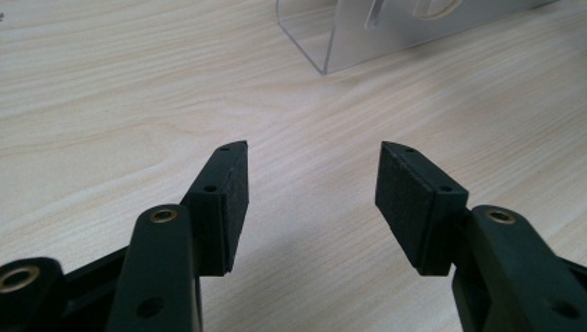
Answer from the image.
Q1. How much distance separates the camera from the point at (164, 100) (millimetres)? Just the number.
A1. 170

Q2. Need depth of the point at (267, 140) from the camera. Measure in millimetres. Just the number.
A2. 162

Q3. How much distance separates the camera from the point at (362, 17) (millimetres)? Just the number.
A3. 168

Q4. The point at (21, 197) and the point at (542, 103): which is further from the camera?
A4. point at (542, 103)

Q5. depth from camera for the point at (494, 15)
Measure in millimetres. Just the number.
A5. 241

